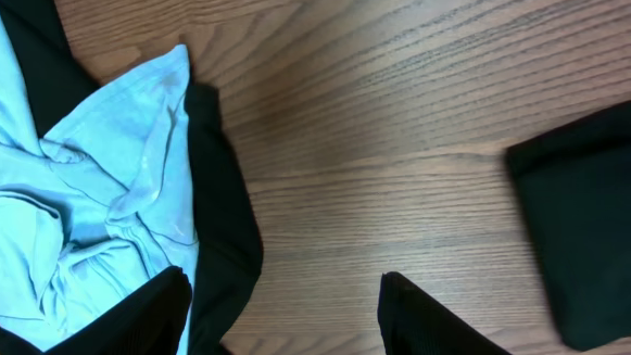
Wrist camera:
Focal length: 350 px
Relative to the jaws, the side-to-side position of the dark cloth at [60, 84] is 17.7 centimetres left.
The forward distance from the fingertips along the approach axis to the black garment at [569, 166] is 14.5 centimetres.
Looking through the wrist camera, the vertical separation between the gripper's forward line and the dark cloth at [60, 84] is 0.5 centimetres up.
The black garment at [569, 166] lies to the gripper's right.
